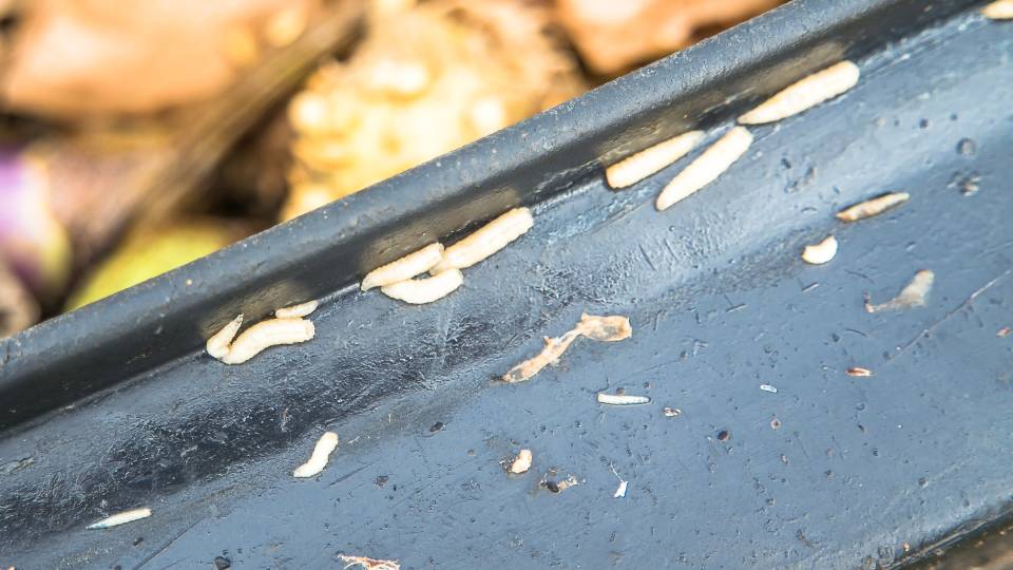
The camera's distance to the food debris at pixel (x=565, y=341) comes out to 13.7 centimetres.
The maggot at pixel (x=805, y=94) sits 13.8 centimetres from the camera.
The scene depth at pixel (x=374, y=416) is 13.6 centimetres.
